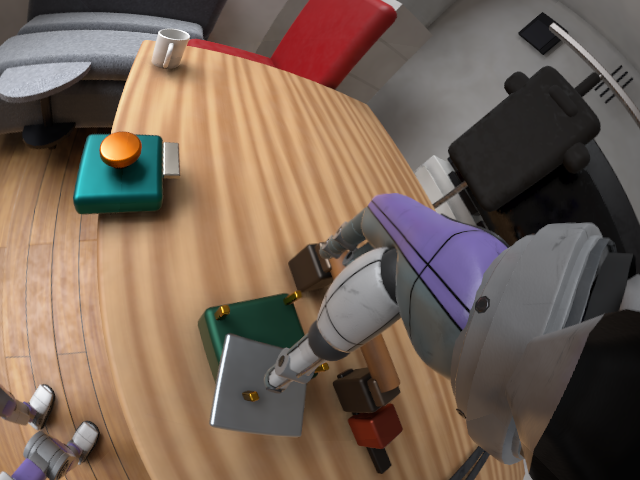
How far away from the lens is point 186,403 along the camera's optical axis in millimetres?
202

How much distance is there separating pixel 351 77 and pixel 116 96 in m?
1.312

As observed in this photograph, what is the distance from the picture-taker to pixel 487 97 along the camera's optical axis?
1.574 meters

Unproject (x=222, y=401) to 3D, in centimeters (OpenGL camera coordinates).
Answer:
(-8.1, -13.4, -17.2)

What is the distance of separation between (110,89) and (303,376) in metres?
1.254

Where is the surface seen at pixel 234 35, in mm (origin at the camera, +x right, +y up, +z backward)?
(-629, 1504, -1391)

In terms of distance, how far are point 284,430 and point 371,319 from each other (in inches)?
7.05

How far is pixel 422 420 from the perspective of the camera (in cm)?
35.4

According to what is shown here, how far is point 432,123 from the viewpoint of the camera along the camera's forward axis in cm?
201.1

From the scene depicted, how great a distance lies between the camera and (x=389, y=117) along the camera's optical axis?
7.729ft

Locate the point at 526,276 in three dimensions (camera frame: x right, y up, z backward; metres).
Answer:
(0.040, -0.007, -0.038)

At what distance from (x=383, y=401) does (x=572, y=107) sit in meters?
1.190

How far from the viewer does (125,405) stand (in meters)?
0.163

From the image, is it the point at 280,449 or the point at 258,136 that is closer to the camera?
the point at 280,449

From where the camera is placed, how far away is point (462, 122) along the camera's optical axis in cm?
179.2

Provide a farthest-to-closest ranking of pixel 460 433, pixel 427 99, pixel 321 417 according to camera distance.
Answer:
pixel 427 99, pixel 460 433, pixel 321 417

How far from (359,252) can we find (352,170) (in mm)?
474

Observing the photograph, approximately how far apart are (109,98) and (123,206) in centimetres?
99.3

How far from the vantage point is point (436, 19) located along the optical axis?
1.720 m

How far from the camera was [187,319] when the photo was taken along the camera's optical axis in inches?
9.80

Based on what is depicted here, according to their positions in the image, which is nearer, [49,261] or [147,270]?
[147,270]

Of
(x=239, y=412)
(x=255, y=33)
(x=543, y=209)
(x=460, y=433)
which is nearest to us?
(x=239, y=412)

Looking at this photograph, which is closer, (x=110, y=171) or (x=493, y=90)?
(x=110, y=171)
